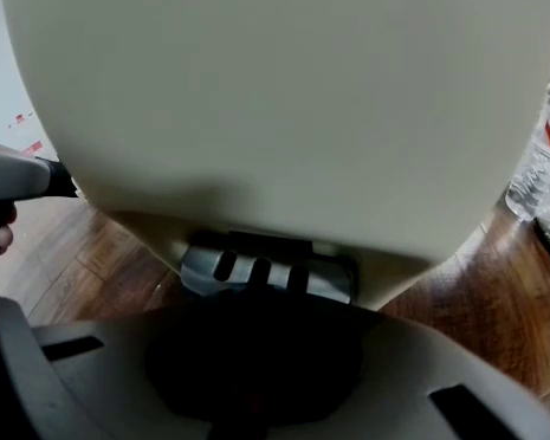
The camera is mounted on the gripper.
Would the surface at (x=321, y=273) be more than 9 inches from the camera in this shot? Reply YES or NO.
NO
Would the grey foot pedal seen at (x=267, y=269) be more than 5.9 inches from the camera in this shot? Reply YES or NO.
NO
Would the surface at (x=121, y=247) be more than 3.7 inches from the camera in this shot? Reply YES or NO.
YES
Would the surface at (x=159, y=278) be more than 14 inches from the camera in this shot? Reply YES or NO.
NO
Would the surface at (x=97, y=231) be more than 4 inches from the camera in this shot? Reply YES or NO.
YES
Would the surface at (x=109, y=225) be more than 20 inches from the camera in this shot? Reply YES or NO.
NO
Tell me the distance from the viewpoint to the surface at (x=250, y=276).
about 4.5 inches
